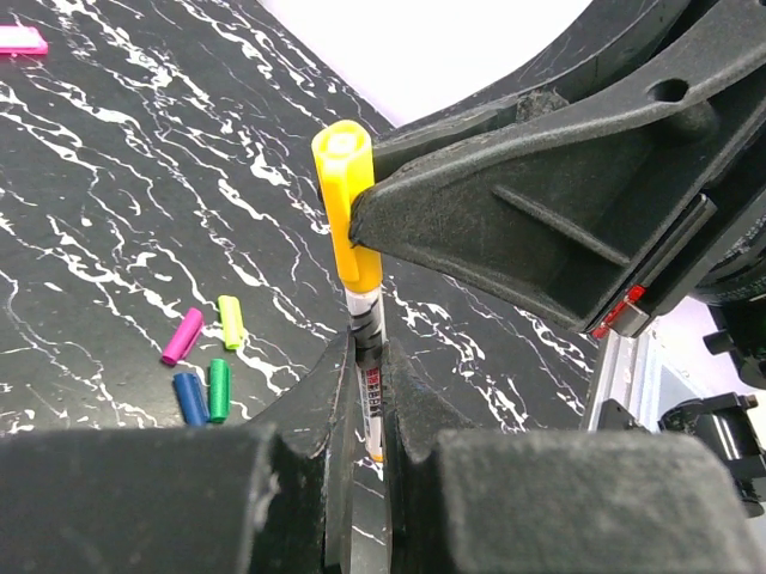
Operator: Horizontally, relative to the yellow cap at (x=341, y=148), is the magenta cap at (x=189, y=328) left or right in the picture?
Robot: Left.
Operator: When the green cap at (x=219, y=370) is the comparison point, does the yellow cap at (x=341, y=148) sit closer to the camera or farther from it?
Robot: Closer.
Operator: Measured from the green cap at (x=219, y=370), is the yellow cap at (x=341, y=148) up or down in the camera frame?
Robot: Up.
Operator: Do your fingertips sit left of the green cap at (x=219, y=370)?
Robot: No.
Operator: Is the yellow cap at (x=341, y=148) a place that the magenta cap at (x=189, y=328) reaches by moving closer to the camera or farther from the camera?
Robot: Closer.
